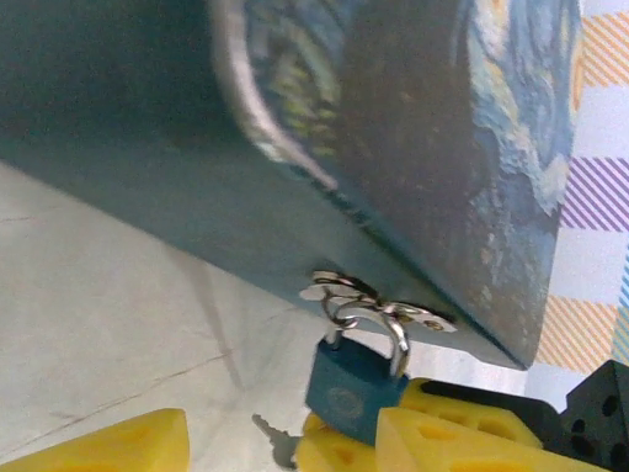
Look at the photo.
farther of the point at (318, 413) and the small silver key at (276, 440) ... The small silver key at (276, 440).
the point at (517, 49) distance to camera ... 4.8in.
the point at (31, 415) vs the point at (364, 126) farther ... The point at (31, 415).
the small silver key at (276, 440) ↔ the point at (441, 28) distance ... 5.8in.
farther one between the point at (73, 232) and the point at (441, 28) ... The point at (73, 232).
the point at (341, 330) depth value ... 5.0in.
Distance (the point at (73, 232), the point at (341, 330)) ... 2.8in.
